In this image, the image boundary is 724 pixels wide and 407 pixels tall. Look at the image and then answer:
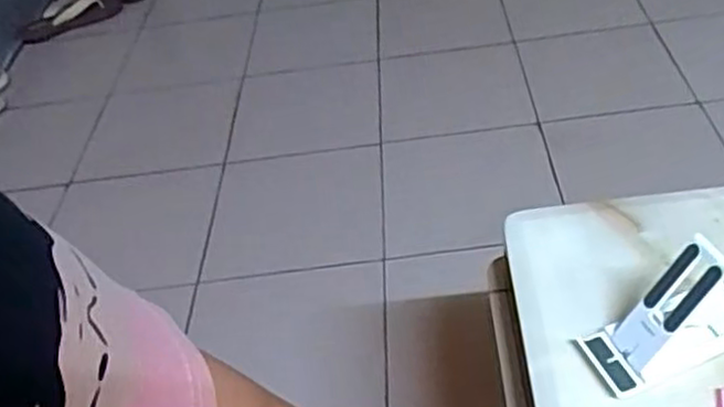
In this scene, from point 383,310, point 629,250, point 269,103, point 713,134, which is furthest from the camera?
point 269,103

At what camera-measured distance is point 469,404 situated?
971mm

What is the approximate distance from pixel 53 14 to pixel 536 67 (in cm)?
119.1

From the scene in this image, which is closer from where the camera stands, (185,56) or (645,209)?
(645,209)

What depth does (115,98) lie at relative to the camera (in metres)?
1.66

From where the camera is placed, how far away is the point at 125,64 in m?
1.74

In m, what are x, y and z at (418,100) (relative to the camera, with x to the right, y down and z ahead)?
(0.124, -0.225, 1.644)

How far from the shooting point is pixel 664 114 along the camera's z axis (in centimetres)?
138.1

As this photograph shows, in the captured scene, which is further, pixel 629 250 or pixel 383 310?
pixel 383 310

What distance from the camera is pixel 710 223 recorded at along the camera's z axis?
59.1cm

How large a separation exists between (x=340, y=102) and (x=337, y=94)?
1.8 centimetres

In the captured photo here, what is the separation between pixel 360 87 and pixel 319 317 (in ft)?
1.89

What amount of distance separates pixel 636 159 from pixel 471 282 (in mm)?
557

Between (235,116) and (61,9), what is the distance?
65.9 cm

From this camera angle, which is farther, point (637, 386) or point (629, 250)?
point (629, 250)

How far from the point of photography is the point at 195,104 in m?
1.62

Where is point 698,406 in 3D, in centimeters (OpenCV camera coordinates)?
(21.3, 12.9, 47.5)

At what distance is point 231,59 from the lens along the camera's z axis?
1662 mm

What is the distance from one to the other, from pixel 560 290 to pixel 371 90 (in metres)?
1.08

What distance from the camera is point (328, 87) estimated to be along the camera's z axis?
5.237 feet

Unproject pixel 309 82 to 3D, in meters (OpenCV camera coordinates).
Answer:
(-0.109, -0.256, 1.592)

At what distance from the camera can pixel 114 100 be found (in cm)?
165.9

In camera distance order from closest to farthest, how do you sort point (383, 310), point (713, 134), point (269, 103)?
1. point (383, 310)
2. point (713, 134)
3. point (269, 103)
